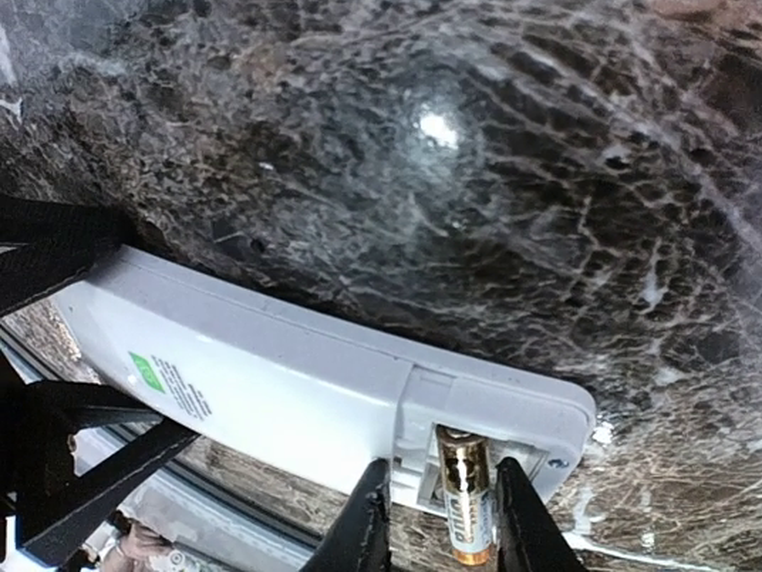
- How far do I shift left or right to line up with the battery located at (462, 450), in centimeters?
- Right 0.4 cm
- Up or down in my own frame, to aim at the battery located at (462, 450)?
- Up
- What is the distance between the camera and the battery located at (462, 450), in centimeters?
- About 8.3 cm
